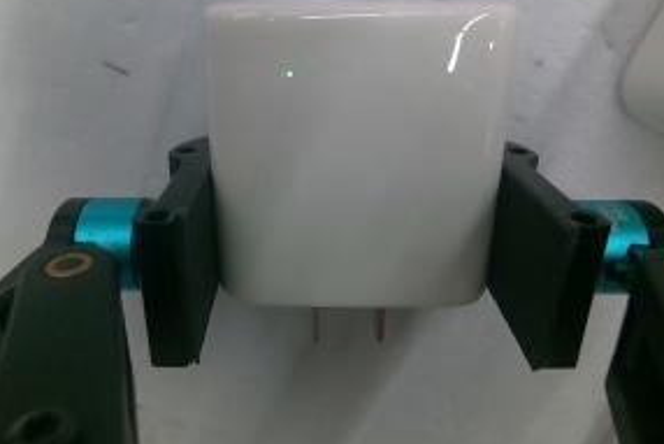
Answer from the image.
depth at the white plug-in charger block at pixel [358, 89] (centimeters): 7.0
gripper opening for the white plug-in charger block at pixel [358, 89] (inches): 1.7
